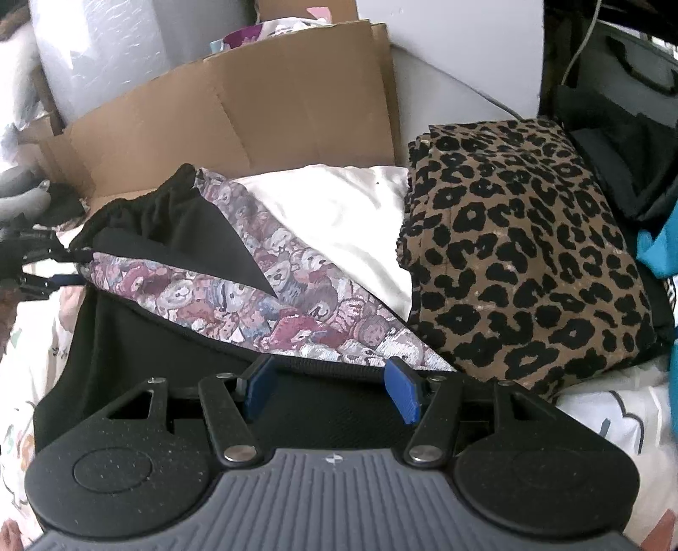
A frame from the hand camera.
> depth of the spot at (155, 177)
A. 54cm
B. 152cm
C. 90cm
A. 54cm
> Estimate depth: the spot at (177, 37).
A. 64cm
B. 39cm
B. 39cm
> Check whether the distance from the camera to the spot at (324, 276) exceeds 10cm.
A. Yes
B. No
A. Yes
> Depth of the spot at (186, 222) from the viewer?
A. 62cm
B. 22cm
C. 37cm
C. 37cm
